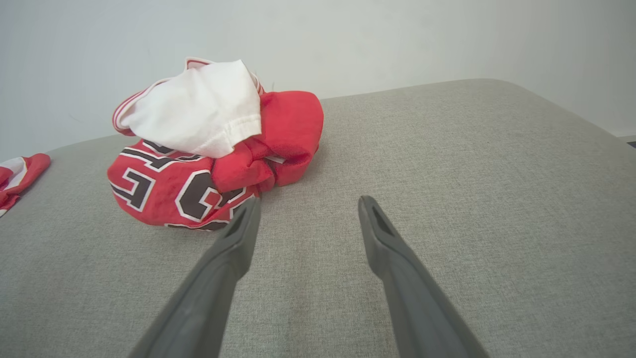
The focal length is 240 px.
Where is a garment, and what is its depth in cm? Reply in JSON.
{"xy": [208, 149], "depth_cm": 20.2}
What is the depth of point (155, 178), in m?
0.18
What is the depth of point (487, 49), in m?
0.55
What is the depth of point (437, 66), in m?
0.57
